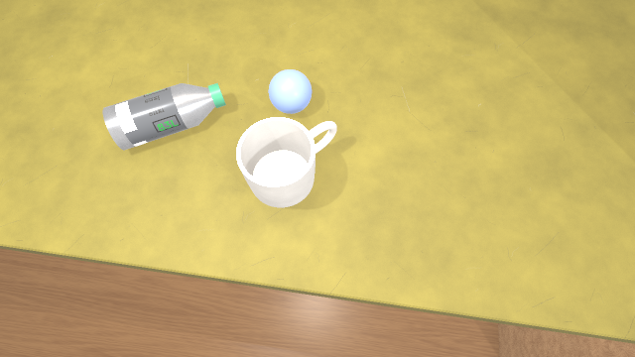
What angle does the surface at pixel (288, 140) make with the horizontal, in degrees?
Approx. 88 degrees.

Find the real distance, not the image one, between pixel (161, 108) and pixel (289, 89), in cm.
Approx. 15.6 cm.

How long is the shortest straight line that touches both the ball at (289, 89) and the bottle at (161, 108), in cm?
Approx. 5.8 cm.

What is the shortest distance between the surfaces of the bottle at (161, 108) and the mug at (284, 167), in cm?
Approx. 7.8 cm.

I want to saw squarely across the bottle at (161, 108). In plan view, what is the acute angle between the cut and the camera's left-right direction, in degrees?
Approx. 69 degrees.

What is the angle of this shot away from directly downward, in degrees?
Approx. 24 degrees.

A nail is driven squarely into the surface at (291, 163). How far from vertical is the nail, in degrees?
Approx. 0 degrees.

